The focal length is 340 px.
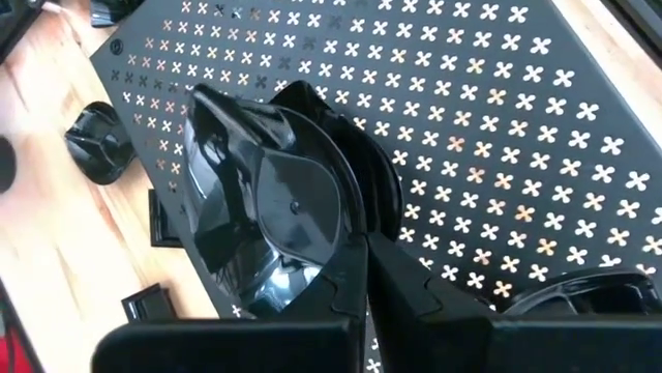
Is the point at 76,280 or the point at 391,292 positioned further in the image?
the point at 76,280

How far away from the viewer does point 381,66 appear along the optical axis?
6.09 inches

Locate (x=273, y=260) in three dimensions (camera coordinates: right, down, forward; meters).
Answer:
(-0.025, 0.029, 0.132)

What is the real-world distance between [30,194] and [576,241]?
23.00 inches

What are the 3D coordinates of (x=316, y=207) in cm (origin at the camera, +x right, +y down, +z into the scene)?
(-0.8, 0.8, 12.6)

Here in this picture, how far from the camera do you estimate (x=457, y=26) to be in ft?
0.470

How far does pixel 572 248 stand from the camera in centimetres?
13.4

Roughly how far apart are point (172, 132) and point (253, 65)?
0.063 meters

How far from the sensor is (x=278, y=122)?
0.423ft

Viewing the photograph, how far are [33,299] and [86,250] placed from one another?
4.92 inches

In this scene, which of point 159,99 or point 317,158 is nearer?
point 317,158

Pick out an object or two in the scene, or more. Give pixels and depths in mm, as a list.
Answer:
- glossy black scalloped mini plate (275, 207): 130 mm

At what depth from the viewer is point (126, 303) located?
0.371m

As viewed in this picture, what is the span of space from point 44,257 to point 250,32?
45.8 centimetres

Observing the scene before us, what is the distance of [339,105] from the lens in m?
0.162

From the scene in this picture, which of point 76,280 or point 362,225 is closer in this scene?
point 362,225

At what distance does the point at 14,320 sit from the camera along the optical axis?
455 mm

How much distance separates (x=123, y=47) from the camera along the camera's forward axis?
0.202m
